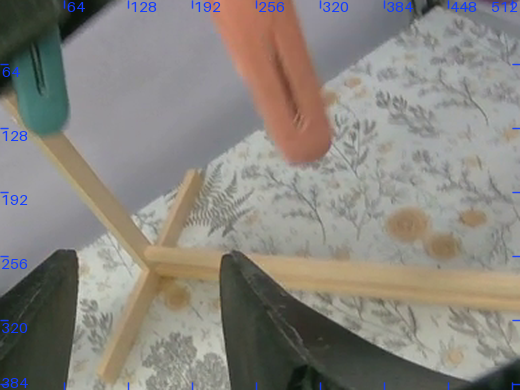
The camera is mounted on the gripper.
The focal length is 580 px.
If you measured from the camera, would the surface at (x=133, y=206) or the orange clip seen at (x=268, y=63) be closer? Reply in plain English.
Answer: The orange clip seen at (x=268, y=63) is in front.
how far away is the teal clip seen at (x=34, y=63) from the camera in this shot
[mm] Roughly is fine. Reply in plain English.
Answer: Close to 147 mm.
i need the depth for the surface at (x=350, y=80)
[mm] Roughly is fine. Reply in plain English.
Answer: That's 748 mm.
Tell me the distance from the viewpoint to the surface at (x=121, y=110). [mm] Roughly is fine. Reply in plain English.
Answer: Roughly 707 mm from the viewpoint.
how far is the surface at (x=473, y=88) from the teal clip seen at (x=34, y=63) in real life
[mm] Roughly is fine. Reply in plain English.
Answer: Looks like 598 mm.
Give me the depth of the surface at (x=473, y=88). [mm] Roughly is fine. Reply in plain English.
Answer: 668 mm.
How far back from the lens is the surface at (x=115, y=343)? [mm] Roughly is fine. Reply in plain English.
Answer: Looks like 579 mm.
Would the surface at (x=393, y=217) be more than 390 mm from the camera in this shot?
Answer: Yes.
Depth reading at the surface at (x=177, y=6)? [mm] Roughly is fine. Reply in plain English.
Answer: 668 mm or so.
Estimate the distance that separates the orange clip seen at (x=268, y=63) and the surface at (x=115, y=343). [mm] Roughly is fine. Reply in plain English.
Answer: Roughly 501 mm in a straight line.
